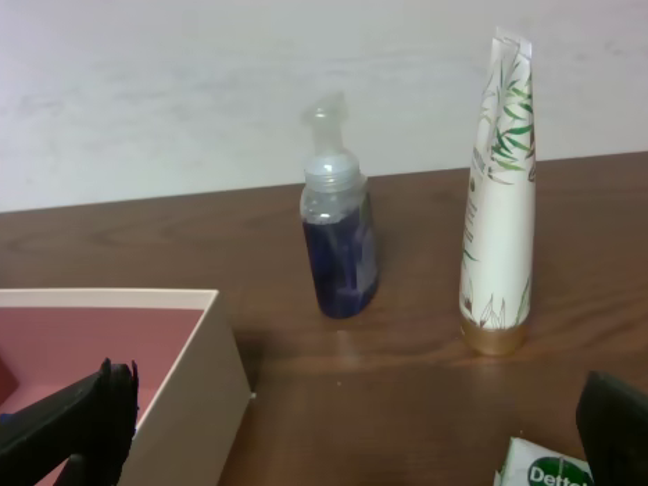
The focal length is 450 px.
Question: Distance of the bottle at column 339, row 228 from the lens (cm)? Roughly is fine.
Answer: 33

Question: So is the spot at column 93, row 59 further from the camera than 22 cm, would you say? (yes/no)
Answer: Yes.

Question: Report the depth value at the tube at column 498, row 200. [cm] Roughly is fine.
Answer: 25

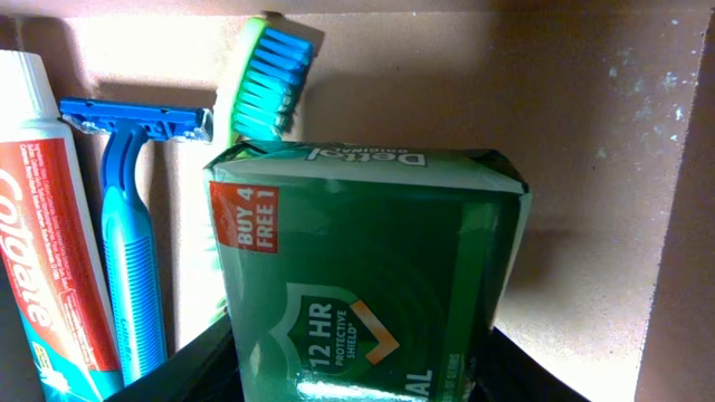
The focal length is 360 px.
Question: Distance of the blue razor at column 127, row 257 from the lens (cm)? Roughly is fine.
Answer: 10

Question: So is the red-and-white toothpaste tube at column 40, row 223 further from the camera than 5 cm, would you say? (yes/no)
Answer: Yes.

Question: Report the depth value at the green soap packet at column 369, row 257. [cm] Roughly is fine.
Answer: 6

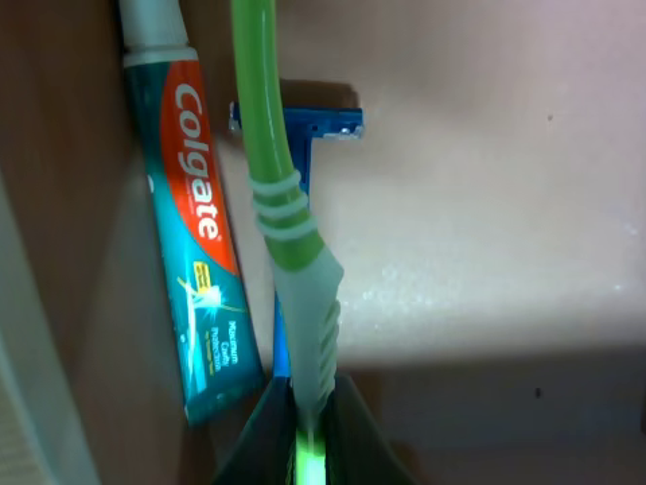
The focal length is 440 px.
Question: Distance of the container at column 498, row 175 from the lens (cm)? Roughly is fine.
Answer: 16

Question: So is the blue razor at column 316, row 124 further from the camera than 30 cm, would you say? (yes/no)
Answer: No.

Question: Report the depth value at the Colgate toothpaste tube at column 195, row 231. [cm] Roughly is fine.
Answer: 13

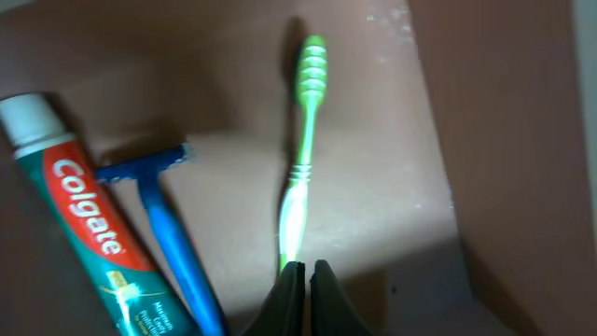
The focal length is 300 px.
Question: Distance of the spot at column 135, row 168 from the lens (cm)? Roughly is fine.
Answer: 14

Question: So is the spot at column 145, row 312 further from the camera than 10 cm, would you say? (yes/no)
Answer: Yes.

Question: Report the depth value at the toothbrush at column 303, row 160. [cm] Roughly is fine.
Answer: 14

